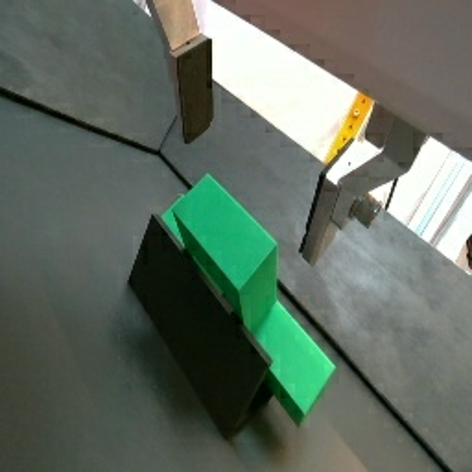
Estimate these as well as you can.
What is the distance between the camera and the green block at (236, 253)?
15.9cm.
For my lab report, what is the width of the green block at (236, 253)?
4.5cm.
